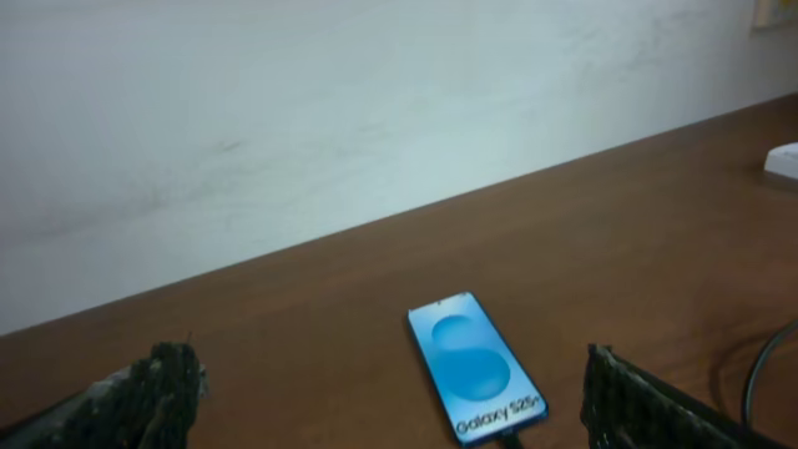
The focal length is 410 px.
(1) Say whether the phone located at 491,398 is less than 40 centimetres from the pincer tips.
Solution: yes
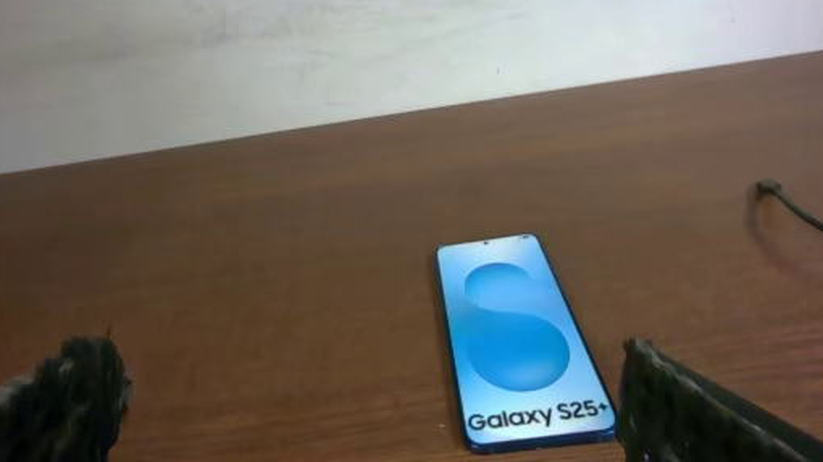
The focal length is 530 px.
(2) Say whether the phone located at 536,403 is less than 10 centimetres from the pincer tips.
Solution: no
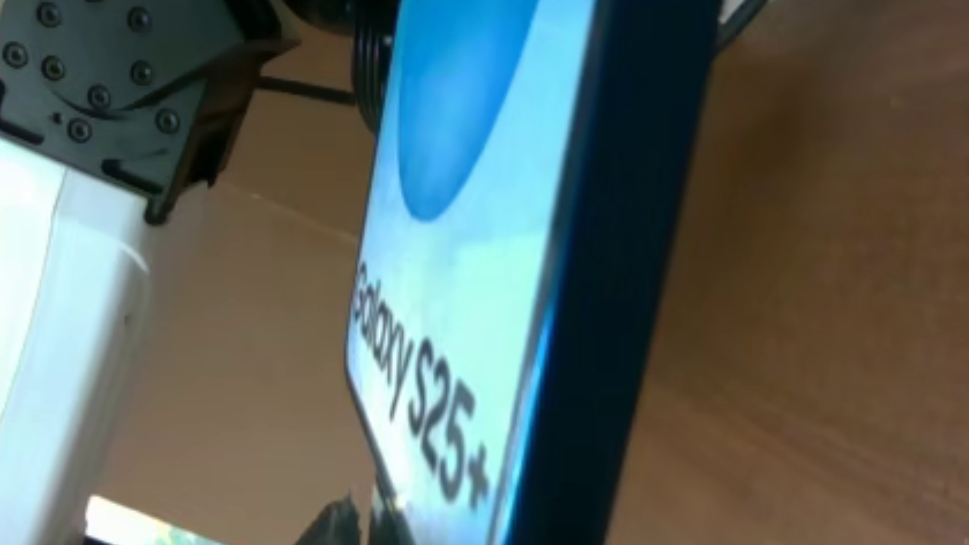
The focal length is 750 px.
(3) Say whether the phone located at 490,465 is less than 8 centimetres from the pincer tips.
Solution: yes
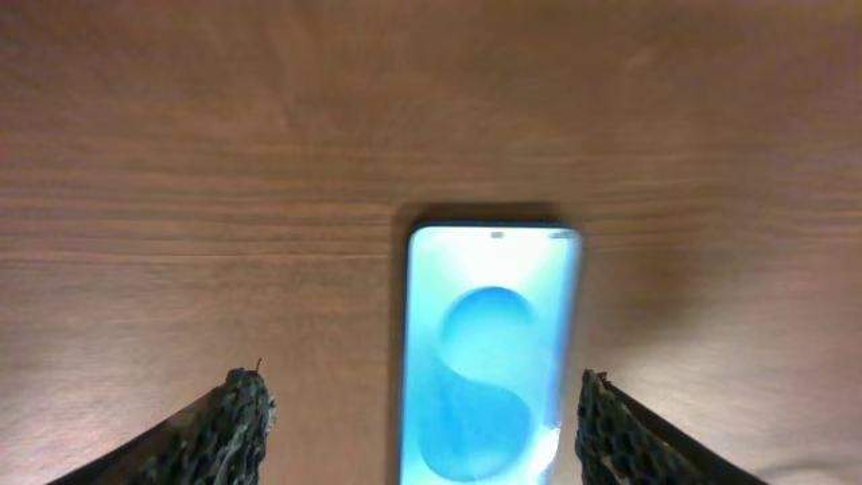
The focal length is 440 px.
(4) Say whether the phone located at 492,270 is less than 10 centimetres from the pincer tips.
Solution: yes
